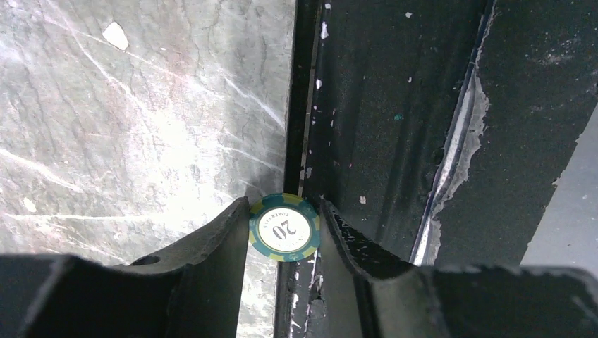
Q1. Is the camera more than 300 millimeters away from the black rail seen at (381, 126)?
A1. no

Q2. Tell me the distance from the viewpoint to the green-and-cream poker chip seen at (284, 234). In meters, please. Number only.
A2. 0.146

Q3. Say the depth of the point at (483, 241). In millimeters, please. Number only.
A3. 150

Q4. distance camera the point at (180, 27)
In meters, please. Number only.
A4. 0.120

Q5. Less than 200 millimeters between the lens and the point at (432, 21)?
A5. yes

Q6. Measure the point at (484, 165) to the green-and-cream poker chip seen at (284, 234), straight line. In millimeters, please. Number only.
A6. 96

